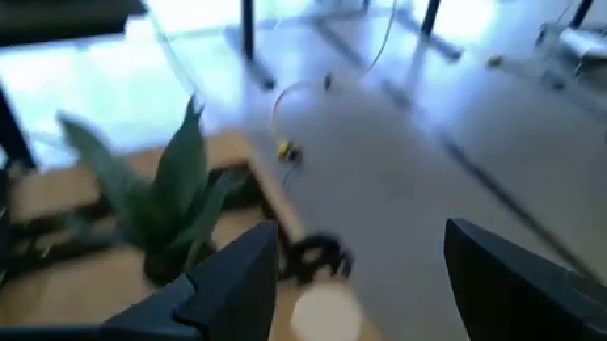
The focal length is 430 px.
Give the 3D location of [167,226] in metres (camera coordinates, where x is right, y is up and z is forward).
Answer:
(-0.125, -0.051, 0.400)

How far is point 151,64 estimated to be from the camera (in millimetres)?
2512

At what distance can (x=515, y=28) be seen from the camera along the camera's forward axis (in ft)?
10.908

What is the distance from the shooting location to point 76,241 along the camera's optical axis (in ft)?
1.805

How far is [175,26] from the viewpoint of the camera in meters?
2.881

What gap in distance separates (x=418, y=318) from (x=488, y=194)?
76.3 centimetres

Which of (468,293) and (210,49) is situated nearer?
(468,293)

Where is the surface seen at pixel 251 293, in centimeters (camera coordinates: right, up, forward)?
(-1.0, -2.3, 7.9)

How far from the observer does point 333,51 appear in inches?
110.41

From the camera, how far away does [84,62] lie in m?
2.477

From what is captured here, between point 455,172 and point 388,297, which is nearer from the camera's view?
point 388,297

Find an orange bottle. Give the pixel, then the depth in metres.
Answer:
(323, 325), 0.274 metres

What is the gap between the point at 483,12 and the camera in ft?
11.481

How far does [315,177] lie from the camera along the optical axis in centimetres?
193.3

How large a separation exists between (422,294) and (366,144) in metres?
0.845

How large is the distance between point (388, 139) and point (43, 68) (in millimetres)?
1918

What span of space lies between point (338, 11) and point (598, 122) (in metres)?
1.969

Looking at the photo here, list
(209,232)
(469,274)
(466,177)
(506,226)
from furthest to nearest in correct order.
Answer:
(466,177) > (506,226) > (209,232) > (469,274)
